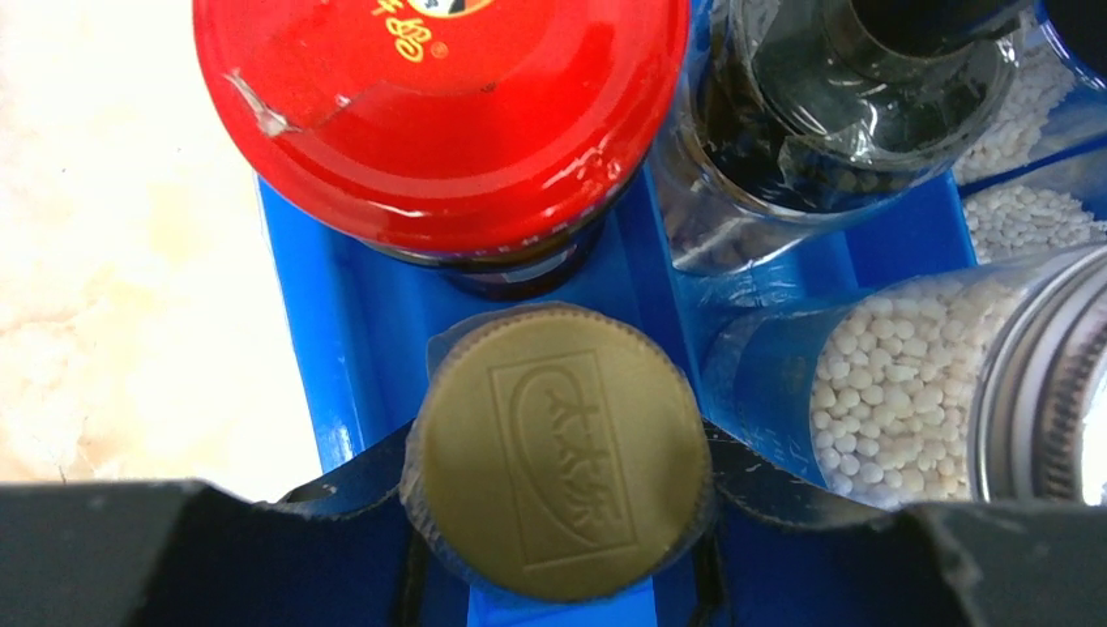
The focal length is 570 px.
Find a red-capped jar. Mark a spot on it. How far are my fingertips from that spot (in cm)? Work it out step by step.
Where the fingertips would meet: at (562, 387), depth ≈ 14.9 cm
Red-capped jar: at (448, 120), depth ≈ 7.1 cm
Forward = object depth − fingertip depth = 7.1 − 14.9 = -7.8 cm
Right of the fingertips ≈ -1.4 cm
Down from the fingertips ≈ -4.4 cm
Straight-line distance = √(forward² + right² + down²) = √((-7.8)² + (-1.4)² + (-4.4)²) = 9.1 cm
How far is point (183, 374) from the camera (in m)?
0.206
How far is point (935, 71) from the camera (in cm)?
9.3
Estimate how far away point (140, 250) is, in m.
0.208
